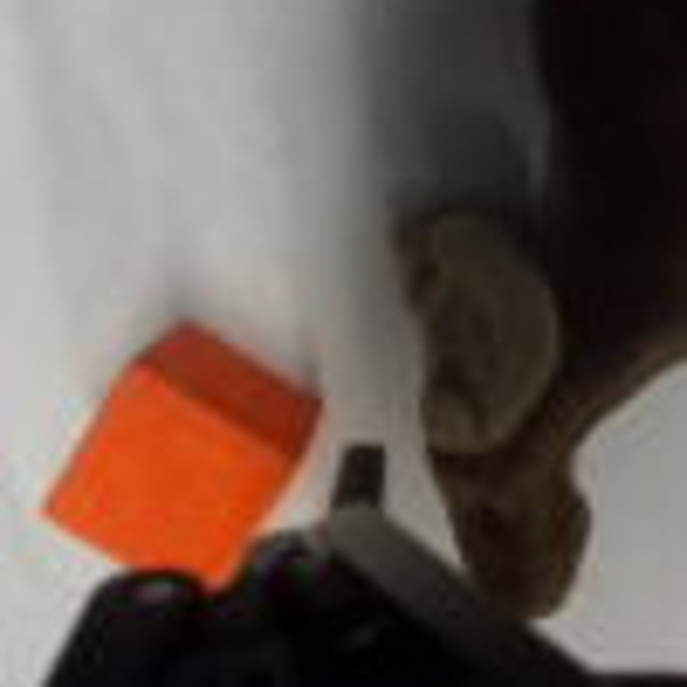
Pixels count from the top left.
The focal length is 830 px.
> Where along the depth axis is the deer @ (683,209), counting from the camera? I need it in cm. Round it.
20
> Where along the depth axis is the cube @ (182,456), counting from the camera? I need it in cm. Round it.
24
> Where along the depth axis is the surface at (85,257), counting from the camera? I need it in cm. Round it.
28
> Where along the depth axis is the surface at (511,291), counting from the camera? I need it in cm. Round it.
21
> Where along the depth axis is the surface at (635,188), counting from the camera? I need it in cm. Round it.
21
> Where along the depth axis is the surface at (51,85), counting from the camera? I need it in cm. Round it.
27
